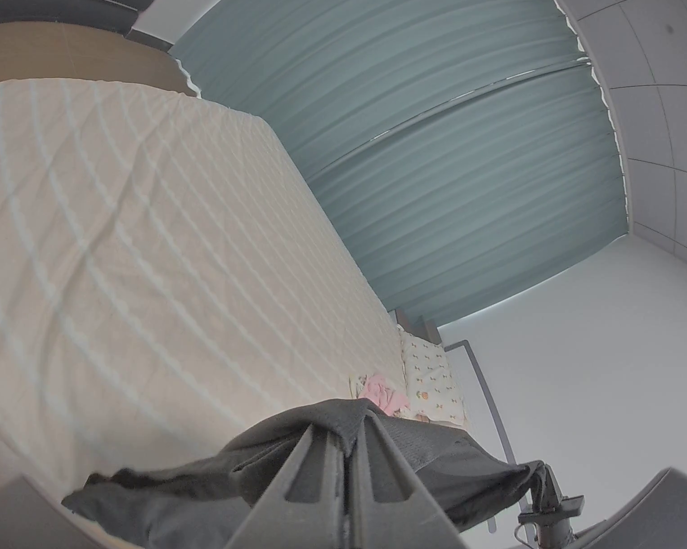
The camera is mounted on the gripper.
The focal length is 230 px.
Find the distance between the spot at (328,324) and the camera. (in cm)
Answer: 77.8 cm
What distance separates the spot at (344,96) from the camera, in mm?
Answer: 1348 mm
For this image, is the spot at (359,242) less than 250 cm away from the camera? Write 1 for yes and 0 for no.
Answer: 1
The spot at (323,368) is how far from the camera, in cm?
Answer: 62.7 cm
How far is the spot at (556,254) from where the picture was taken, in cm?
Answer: 159.5 cm
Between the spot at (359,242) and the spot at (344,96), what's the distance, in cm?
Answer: 104.1 cm
